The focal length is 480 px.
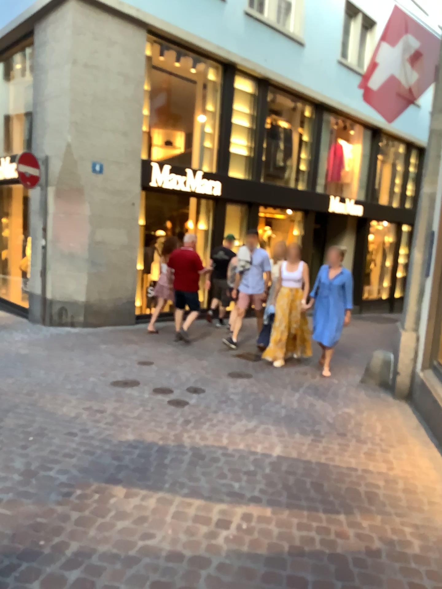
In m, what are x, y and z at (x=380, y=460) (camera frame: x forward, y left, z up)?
(3.29, -1.09, -1.17)

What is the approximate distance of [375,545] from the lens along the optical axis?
2254 mm

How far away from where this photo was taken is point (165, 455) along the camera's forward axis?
10.2 feet

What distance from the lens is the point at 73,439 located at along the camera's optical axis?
3.24m

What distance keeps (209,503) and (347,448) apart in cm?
134

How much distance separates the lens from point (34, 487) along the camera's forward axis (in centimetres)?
256

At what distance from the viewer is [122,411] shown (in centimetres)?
388

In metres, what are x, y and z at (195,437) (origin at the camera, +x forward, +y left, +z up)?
(3.48, 0.18, -1.08)

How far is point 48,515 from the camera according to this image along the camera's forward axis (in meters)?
2.31

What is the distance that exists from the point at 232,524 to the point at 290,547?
12.1 inches

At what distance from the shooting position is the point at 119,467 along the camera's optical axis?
290 cm

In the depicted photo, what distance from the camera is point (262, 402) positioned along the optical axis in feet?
14.6

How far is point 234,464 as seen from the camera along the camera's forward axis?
10.0 feet

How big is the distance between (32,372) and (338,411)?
298cm

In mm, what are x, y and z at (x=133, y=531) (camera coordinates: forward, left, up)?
(2234, 402, -1130)
